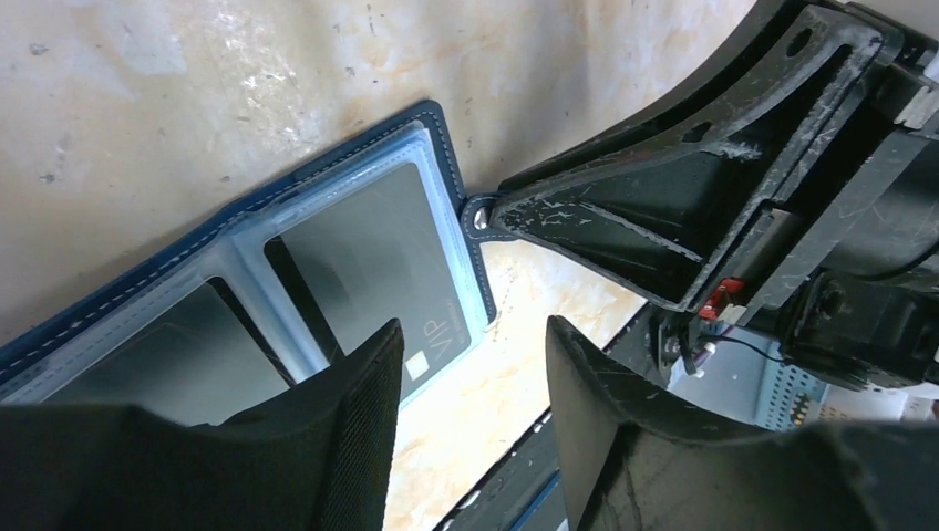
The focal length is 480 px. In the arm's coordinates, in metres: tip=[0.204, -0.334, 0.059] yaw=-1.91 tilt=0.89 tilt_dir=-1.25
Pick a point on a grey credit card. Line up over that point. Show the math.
Grey credit card: at (360, 254)
Going straight down, the gripper lands at: (411, 294)
Offset right in the image ~ -0.019 m
Offset up in the image ~ 0.020 m
Image right, in the arm's axes = (cos(yaw), sin(yaw)) = (cos(-1.91), sin(-1.91)) = (-0.333, -0.943)
Image up, in the arm's axes = (-sin(yaw), cos(yaw)) = (0.943, -0.333)
Move = offset right * image right + offset up * image up = -0.019 * (-0.333, -0.943) + 0.020 * (0.943, -0.333) = (0.025, 0.011) m
Goal = tip + move = (0.204, -0.334) + (0.025, 0.011) = (0.229, -0.323) m
Distance to move = sqrt(0.025**2 + 0.011**2) = 0.027 m
Already lined up (within 0.02 m)? 0.027 >= 0.02, so no
